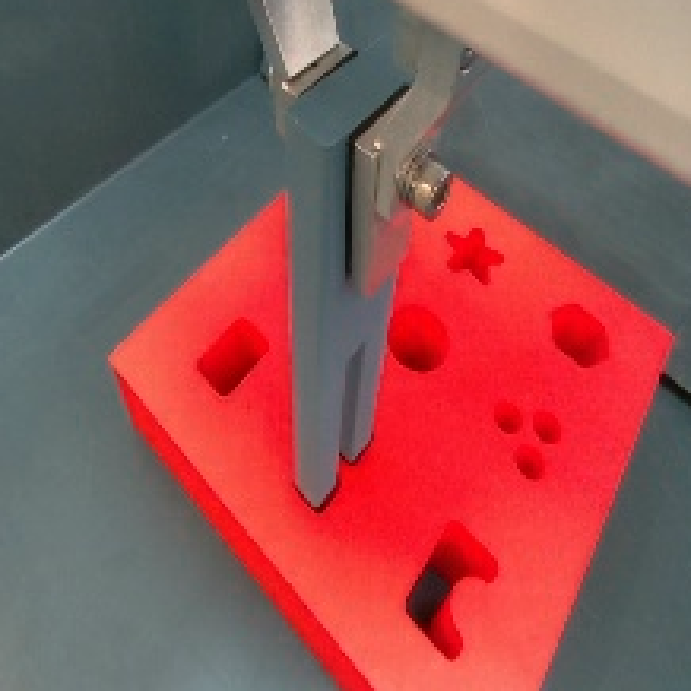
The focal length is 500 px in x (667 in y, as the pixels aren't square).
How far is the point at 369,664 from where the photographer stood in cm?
19.9

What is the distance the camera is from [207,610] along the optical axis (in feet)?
0.814

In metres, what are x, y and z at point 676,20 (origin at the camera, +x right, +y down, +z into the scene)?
(0.040, -0.029, 0.061)

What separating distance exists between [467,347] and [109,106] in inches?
11.83

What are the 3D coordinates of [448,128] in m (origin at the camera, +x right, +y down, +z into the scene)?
(0.080, -0.128, 0.389)

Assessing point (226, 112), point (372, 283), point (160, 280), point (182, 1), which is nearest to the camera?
point (372, 283)

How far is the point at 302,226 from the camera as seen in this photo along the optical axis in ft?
0.423

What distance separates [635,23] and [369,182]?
0.202ft

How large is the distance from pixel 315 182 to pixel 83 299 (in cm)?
27.5

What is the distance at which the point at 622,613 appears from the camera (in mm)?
269

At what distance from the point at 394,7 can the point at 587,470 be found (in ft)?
0.999

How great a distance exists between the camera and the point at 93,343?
0.315 meters

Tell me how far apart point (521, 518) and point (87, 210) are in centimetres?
34.1

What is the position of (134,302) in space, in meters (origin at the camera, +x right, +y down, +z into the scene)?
(-0.146, -0.022, 0.334)

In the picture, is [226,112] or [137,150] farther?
[226,112]

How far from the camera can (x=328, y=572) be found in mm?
214

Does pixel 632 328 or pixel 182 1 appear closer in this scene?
pixel 632 328

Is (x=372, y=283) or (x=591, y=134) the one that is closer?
(x=372, y=283)

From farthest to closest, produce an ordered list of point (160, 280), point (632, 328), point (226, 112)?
point (226, 112) > point (160, 280) > point (632, 328)

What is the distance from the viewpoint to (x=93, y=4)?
33.8 centimetres

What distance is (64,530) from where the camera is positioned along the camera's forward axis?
0.259m

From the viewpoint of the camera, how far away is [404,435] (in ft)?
0.816

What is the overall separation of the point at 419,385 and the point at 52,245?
0.914 ft
